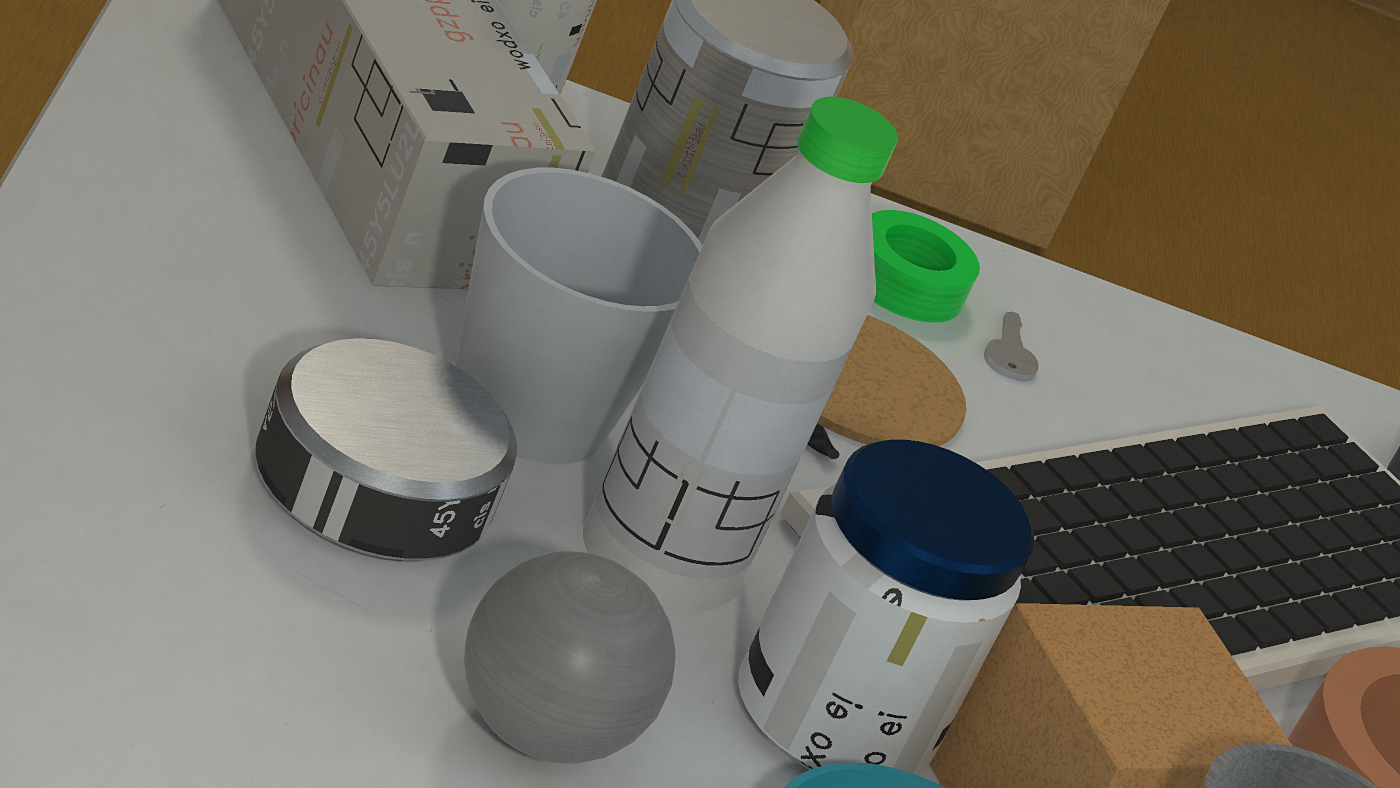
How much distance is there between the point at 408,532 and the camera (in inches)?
42.15

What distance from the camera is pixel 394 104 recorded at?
3.925 ft

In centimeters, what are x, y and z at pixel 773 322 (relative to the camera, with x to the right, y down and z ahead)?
(2.4, -2.3, 104.9)

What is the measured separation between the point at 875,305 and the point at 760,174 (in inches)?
3.99

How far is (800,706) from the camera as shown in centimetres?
105.6

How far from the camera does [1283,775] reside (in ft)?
3.210

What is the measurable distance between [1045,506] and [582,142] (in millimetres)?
223

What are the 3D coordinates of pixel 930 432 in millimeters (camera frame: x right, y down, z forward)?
(90, 15, 1258)

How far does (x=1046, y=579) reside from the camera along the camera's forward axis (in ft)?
3.873

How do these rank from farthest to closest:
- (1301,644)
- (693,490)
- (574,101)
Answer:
(574,101) > (1301,644) > (693,490)

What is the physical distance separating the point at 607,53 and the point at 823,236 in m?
2.221

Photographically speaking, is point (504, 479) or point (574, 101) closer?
point (504, 479)

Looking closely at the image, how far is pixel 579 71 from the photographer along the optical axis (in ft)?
10.466

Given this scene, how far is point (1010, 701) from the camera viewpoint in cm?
105.5

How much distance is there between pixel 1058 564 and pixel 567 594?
26.6 cm

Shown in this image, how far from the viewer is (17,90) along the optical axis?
2.805 metres

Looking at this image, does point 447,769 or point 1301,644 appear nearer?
point 447,769
